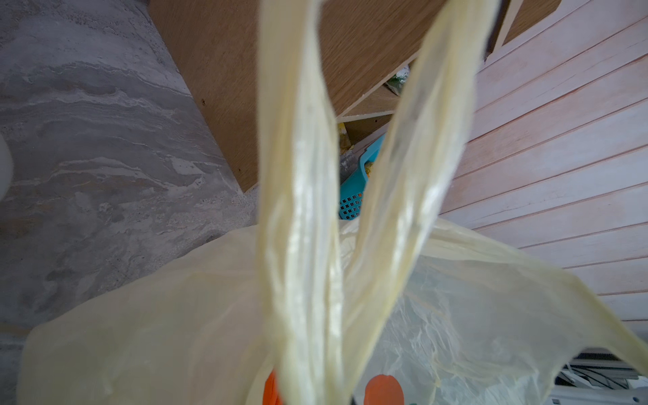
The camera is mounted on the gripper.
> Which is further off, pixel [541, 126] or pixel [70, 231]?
Between pixel [541, 126] and pixel [70, 231], the one lying at greater depth is pixel [541, 126].
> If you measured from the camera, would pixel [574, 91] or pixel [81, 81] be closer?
Of pixel [574, 91] and pixel [81, 81], the lower depth value goes to pixel [81, 81].
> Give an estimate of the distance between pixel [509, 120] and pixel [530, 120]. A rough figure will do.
A string stretched from pixel [509, 120] to pixel [530, 120] would measure 4 centimeters.
